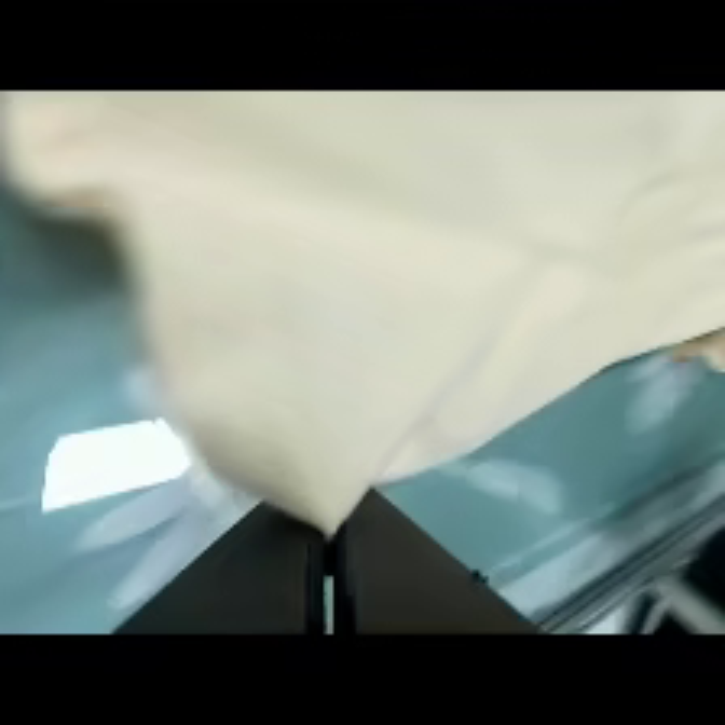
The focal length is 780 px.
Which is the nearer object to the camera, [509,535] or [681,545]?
[509,535]

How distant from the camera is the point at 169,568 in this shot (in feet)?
0.740

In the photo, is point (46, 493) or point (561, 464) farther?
point (561, 464)

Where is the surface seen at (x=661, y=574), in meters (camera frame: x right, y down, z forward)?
(0.245, 0.151, 0.589)

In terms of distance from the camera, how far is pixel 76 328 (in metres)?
0.172

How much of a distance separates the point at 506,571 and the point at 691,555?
30.2 cm

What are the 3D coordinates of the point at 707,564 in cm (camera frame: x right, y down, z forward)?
(30.1, 15.5, 63.4)

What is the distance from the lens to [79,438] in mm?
185

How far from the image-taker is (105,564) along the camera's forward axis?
0.210 m

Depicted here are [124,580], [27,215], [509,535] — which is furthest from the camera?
[509,535]

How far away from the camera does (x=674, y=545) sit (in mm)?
602

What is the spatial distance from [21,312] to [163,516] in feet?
0.251

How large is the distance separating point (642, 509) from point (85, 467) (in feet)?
1.381

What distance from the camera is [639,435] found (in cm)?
44.6

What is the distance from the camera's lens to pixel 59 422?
179mm

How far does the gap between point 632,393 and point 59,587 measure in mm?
314

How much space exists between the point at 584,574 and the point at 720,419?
0.158 meters

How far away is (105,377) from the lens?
0.599 feet

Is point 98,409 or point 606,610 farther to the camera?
point 606,610

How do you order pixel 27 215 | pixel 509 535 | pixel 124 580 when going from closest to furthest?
pixel 27 215, pixel 124 580, pixel 509 535

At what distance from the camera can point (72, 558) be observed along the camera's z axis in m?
0.201

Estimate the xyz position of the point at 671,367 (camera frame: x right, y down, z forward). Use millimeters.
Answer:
(186, -4, 434)

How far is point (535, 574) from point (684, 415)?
5.87 inches
